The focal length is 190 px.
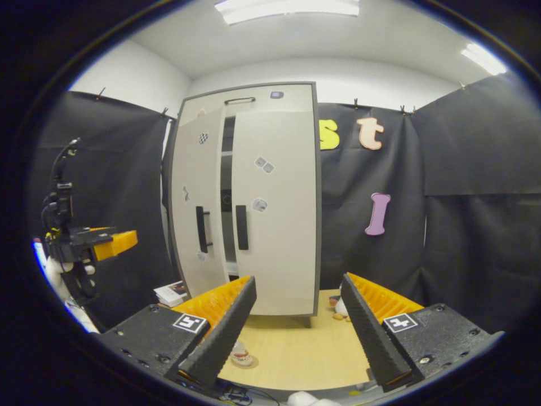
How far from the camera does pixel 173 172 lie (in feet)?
1.84

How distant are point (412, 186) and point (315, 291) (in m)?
1.00

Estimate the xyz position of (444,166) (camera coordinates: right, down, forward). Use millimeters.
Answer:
(1033, -266, 681)

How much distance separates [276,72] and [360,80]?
71.1 centimetres

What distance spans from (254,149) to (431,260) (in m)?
1.32

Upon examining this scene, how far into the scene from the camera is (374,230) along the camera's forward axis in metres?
1.01

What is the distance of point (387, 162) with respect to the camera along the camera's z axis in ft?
3.20

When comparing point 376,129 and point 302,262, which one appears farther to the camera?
point 376,129

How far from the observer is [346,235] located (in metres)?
1.05

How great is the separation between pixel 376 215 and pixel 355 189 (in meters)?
0.24

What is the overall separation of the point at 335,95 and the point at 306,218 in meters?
1.15

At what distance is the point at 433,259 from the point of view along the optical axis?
781 millimetres

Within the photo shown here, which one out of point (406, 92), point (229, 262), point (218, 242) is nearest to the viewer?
point (218, 242)

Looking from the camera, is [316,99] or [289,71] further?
[289,71]

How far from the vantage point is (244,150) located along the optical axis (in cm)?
53.4

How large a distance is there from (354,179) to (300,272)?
0.78 m

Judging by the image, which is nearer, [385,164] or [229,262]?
[229,262]

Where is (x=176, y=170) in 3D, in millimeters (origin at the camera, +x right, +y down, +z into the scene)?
(-326, -127, 552)

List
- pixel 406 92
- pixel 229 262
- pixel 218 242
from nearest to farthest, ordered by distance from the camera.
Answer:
pixel 218 242 < pixel 229 262 < pixel 406 92

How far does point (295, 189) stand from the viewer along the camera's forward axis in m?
0.53

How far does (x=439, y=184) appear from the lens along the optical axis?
0.75m

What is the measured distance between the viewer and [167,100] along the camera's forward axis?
1.09 m

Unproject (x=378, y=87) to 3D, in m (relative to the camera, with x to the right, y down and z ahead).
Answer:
(0.817, -1.084, 0.961)
